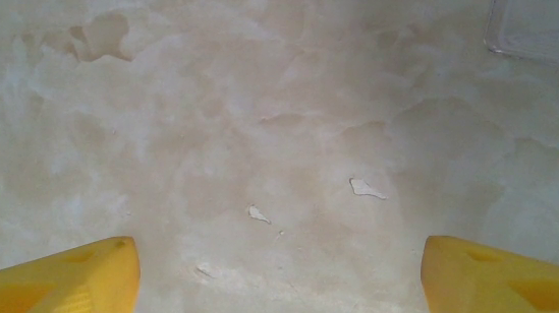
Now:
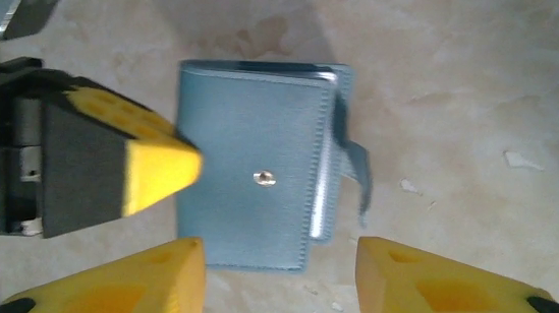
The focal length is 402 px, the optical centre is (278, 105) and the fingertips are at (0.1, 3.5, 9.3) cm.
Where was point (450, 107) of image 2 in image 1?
[300, 130]
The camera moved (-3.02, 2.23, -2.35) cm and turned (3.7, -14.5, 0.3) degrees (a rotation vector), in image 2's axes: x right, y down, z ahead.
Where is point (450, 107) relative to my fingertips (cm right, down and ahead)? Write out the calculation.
Match in image 1: (300, 130)
Lens distortion: small
Corrected for the turn = (300, 130) rotated by (-3.7, 14.5, -0.3) degrees = (407, 158)
Disparity in y = 158 - 107 = 51 px
Pixels from centre = 158 - 105 = 53 px
Depth = (focal length * move down - pixels from centre * move ahead) / disparity = (402 * 2.23 - 53 * (-2.35)) / 51 = (896.46 - (-124.55)) / 51 = 1021.01 / 51 = 20.0 cm
Right of the camera = (x - centre x) * depth / focal length = (450 - 278) * 20.0 / 402 = 8.6 cm
Down from the camera = (y - centre y) * depth / focal length = (107 - 105) * 20.0 / 402 = 0.1 cm
Offset = (right, down, depth) - fingertips = (8.6, 0.1, 20.0) - (0.1, 3.5, 9.3) = (8.5, -3.4, 10.7) cm
Between the fingers? no
